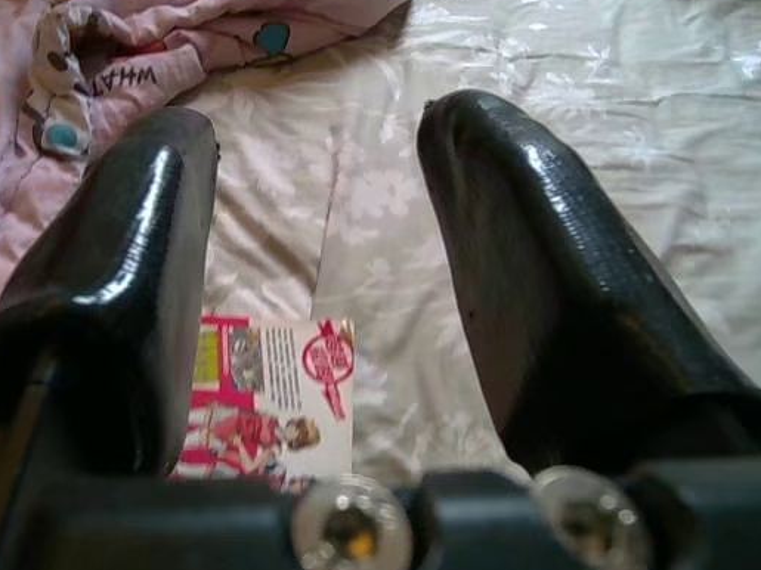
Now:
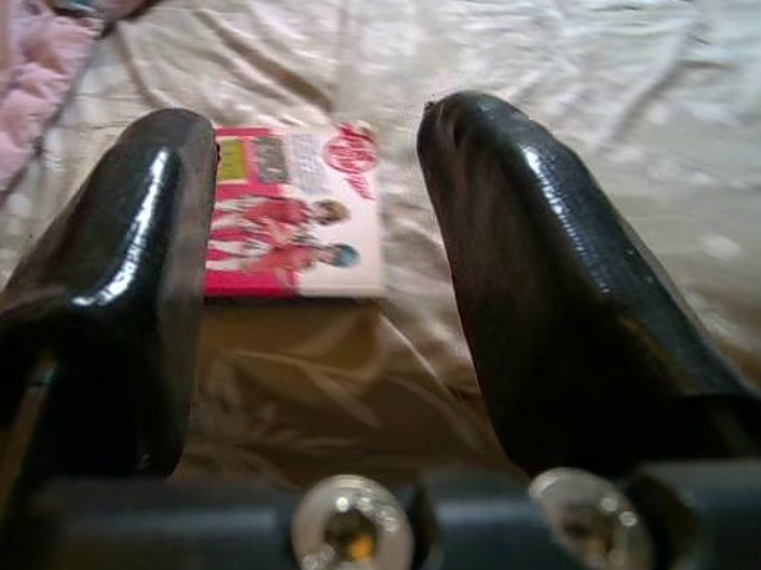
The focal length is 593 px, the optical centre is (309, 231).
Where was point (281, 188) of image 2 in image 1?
[254, 398]
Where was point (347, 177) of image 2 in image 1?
[322, 389]
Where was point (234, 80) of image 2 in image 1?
[216, 240]
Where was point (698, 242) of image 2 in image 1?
hidden
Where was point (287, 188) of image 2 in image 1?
[260, 398]
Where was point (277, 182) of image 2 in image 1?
[250, 390]
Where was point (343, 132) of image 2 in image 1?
[322, 331]
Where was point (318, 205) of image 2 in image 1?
[290, 424]
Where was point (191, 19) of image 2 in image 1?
hidden
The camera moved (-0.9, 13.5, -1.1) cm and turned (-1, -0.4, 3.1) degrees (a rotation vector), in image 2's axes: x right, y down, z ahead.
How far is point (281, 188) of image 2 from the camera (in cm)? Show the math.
Match in image 1: (254, 398)
Lens distortion: small
Without the rotation = (254, 398) rotated by (1, 0.4, -3.1) degrees = (267, 389)
Shift in y = 389 - 188 = 201 px
Pixels from centre = 389 - 231 = 158 px
Depth = (focal length · move down - pixels from centre · move ahead) / shift = (593 · 13.5 - 158 · (-1.1)) / 201 = (8005.5 - (-173.8)) / 201 = 8179.3 / 201 = 40.7 cm
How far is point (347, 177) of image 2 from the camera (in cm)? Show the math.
Match in image 1: (322, 389)
Lens distortion: small
Without the rotation = (322, 389) rotated by (1, 0.4, -3.1) degrees = (334, 377)
Shift in y = 377 - 177 = 200 px
Pixels from centre = 377 - 231 = 146 px
Depth = (focal length · move down - pixels from centre · move ahead) / shift = (593 · 13.5 - 146 · (-1.1)) / 200 = (8005.5 - (-160.6)) / 200 = 8166.1 / 200 = 40.8 cm
